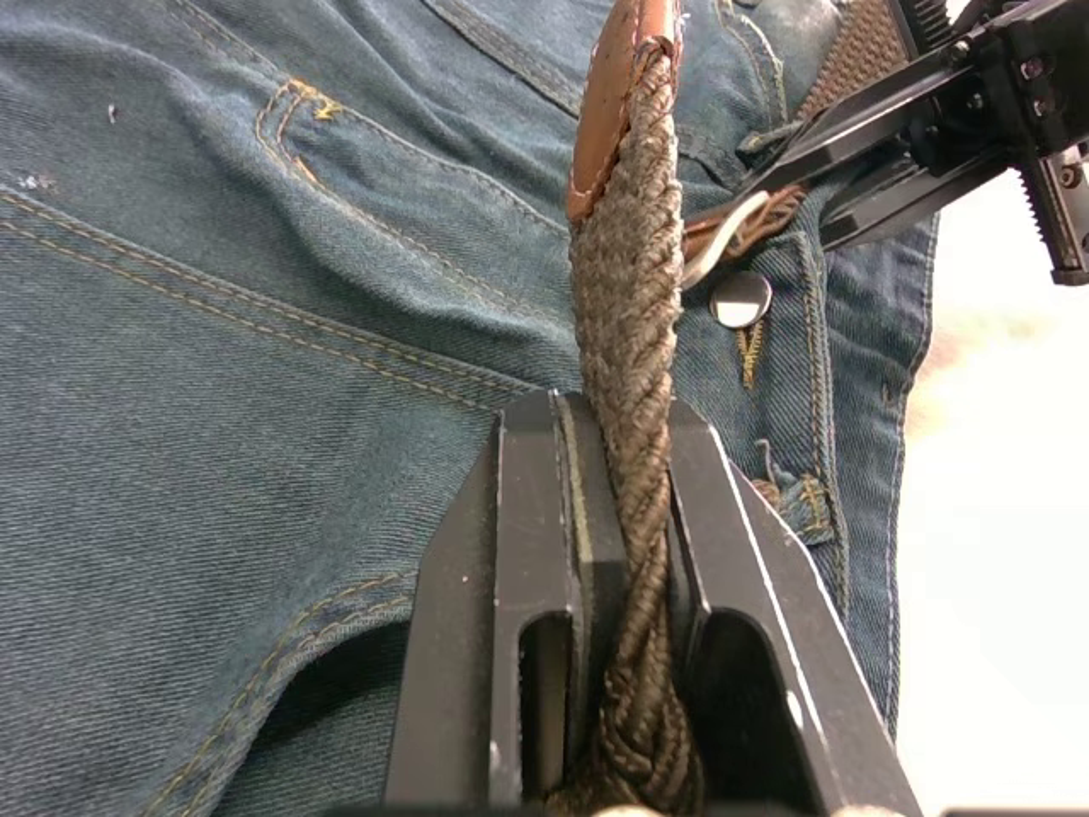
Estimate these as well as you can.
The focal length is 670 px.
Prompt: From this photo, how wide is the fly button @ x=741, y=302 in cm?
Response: around 1.8 cm

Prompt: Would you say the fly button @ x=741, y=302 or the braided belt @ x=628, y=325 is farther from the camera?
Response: the fly button

